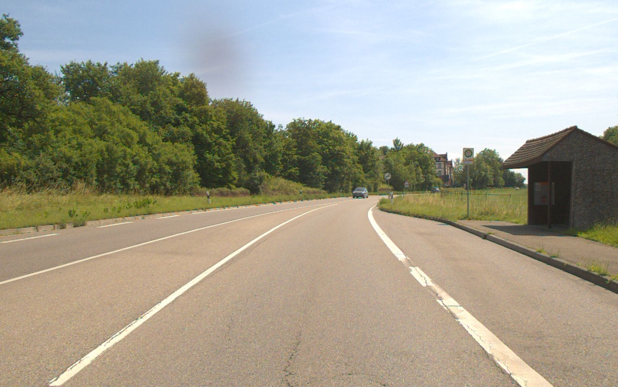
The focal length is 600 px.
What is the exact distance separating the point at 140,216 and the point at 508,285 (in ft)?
70.7

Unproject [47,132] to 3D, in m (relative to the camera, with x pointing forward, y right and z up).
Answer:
(34.61, -14.89, 3.31)

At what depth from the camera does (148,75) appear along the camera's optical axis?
178 feet

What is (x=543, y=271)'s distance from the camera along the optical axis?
36.7ft

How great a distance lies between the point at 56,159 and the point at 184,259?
2584cm

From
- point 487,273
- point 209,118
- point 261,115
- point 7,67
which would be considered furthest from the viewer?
point 261,115

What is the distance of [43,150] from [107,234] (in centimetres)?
2332

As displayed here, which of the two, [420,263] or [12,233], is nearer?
[420,263]

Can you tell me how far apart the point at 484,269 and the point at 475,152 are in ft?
51.8

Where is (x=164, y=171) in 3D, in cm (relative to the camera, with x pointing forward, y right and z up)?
(4635, -1107, 158)

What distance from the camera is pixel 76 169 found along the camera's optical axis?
36652 millimetres

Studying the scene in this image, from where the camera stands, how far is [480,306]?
26.0ft

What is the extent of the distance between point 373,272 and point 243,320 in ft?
14.7

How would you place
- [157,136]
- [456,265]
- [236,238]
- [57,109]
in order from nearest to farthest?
[456,265] < [236,238] < [57,109] < [157,136]

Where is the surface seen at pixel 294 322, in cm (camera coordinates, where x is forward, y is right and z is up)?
(708, -17, -144)

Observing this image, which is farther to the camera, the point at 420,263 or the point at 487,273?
the point at 420,263

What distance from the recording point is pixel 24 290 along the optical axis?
9.07 m

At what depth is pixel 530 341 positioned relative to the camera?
6191mm

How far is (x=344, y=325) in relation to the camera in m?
6.85

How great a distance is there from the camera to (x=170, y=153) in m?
48.5

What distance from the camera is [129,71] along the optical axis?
53.7m

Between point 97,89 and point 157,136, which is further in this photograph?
point 97,89

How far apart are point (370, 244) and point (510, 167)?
8.40 m
